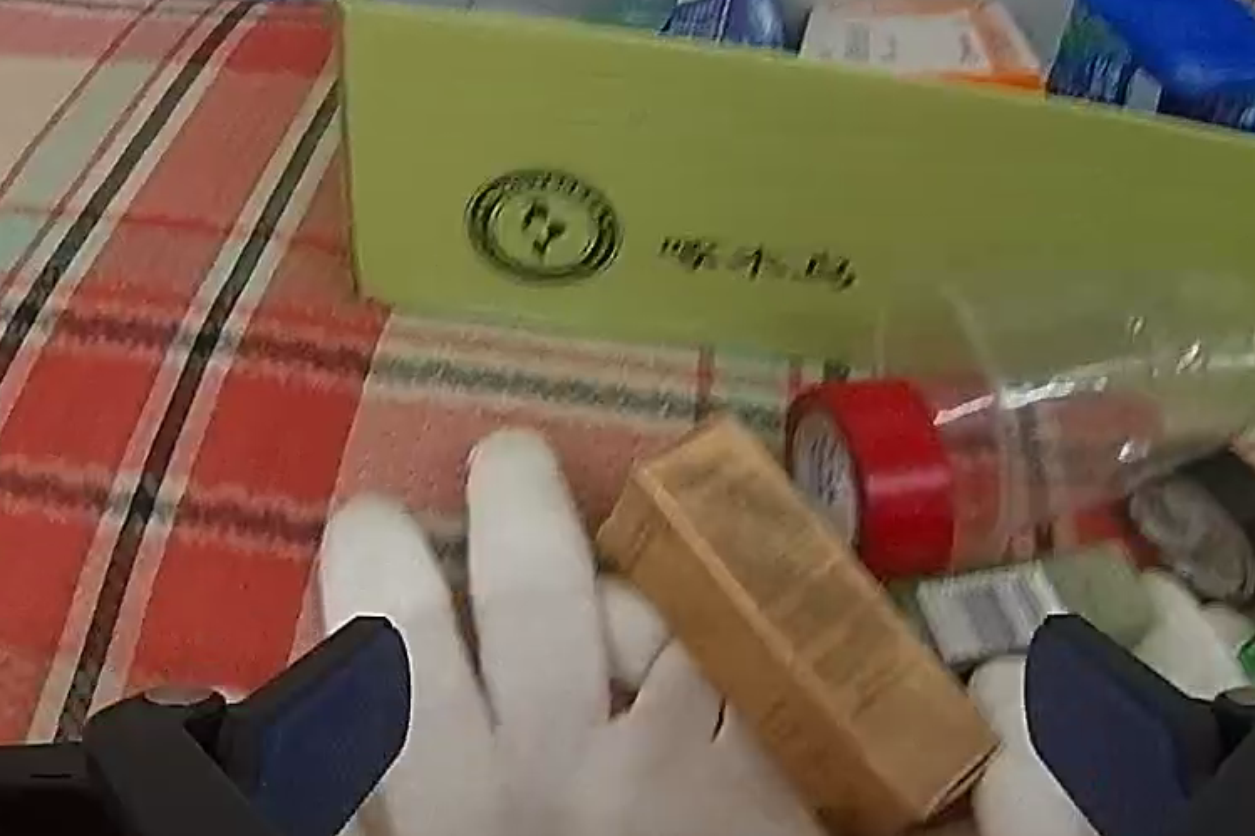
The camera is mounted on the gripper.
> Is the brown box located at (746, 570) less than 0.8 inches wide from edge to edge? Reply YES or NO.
NO
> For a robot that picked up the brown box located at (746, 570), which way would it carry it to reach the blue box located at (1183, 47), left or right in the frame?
right
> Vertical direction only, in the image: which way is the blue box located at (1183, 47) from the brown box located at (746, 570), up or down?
up
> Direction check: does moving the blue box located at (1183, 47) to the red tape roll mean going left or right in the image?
left
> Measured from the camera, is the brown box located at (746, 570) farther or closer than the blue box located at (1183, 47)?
closer
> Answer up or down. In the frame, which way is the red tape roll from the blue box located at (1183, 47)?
down
